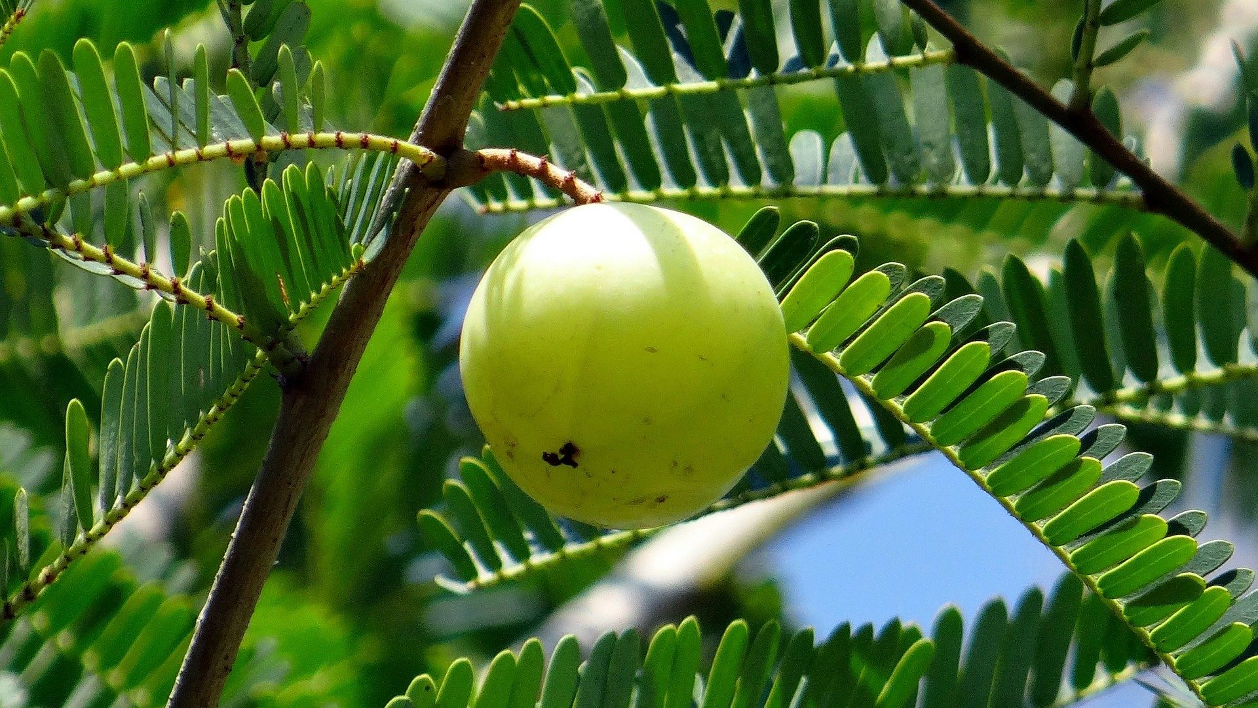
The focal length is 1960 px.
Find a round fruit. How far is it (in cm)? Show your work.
Pixel: (626, 363)
Endpoints: (500, 257), (749, 466)
Size in the image = sqrt((749 - 500)^2 + (466 - 257)^2) = 325 px
Actual size: about 3.1 cm
Depth = focal length * actual size / size in the image = 1960 * 3.1 / 325 = 18.7 cm
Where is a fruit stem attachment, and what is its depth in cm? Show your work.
Pixel: (534, 172)
Endpoints: (473, 153), (601, 194)
Size in the image = sqrt((601 - 473)^2 + (194 - 153)^2) = 134 px
Actual size: about 1.4 cm
Depth = focal length * actual size / size in the image = 1960 * 1.4 / 134 = 20.5 cm
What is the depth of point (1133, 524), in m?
0.216
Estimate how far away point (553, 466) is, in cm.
19.0
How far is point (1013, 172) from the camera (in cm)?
26.5
